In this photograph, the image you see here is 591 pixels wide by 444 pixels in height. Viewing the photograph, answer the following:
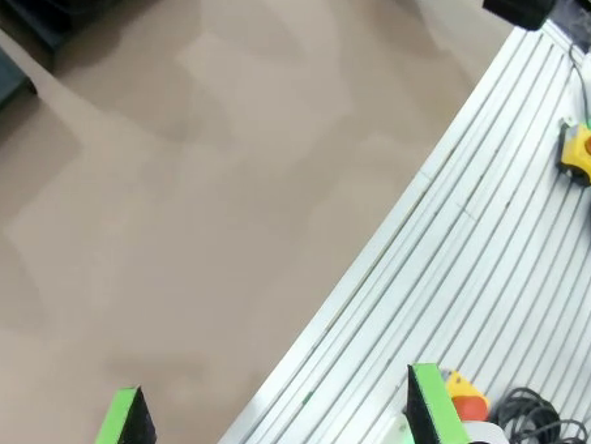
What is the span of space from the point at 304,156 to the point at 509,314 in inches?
16.05

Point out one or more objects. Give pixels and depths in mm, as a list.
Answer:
- yellow emergency-stop box (582,149): 685 mm

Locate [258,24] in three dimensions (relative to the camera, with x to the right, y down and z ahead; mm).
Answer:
(-39, -224, 502)

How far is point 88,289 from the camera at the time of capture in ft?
1.289

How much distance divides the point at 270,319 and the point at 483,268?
1.232 ft

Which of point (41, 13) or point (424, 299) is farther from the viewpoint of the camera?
point (424, 299)

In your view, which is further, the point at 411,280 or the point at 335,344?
the point at 411,280

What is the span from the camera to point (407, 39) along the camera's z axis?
54.7 cm

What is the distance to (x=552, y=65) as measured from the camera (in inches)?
31.54

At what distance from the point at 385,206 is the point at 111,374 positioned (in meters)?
0.311

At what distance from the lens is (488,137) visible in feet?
2.336

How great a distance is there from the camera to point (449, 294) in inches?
24.80

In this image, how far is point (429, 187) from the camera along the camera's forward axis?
0.662m

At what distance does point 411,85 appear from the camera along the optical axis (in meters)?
0.529

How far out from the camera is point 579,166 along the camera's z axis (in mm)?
694

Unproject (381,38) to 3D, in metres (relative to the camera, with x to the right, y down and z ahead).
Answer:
(0.105, -0.221, 0.537)

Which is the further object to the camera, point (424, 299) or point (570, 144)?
point (570, 144)

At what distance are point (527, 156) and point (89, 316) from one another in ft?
2.273
